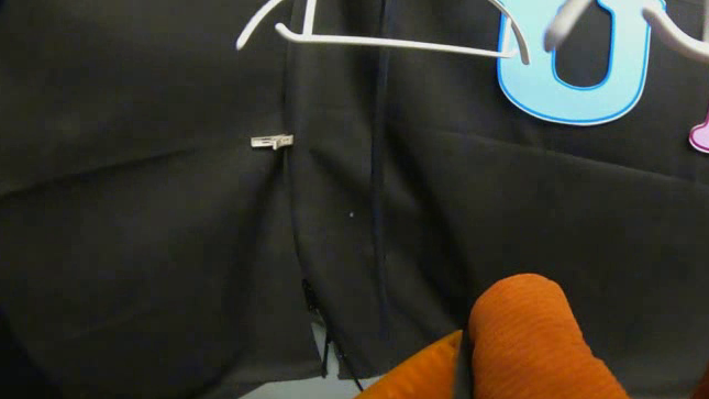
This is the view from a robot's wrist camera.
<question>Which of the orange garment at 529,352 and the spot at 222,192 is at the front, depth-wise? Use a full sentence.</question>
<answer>In the depth comparison of the orange garment at 529,352 and the spot at 222,192, the closer one is the orange garment at 529,352.</answer>
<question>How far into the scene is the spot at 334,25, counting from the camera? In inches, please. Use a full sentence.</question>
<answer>Relative to the camera, the spot at 334,25 sits at a depth of 31.4 inches.</answer>
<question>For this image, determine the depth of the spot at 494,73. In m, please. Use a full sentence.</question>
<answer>In this image, the depth of the spot at 494,73 is roughly 0.610 meters.</answer>
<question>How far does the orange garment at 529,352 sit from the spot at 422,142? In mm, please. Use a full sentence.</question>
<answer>The orange garment at 529,352 lies at a distance from the spot at 422,142 of about 711 millimeters.</answer>
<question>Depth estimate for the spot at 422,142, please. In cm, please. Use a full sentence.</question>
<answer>The spot at 422,142 appears at a camera distance of 77.0 centimeters.</answer>
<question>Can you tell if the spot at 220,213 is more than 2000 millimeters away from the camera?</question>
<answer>No</answer>
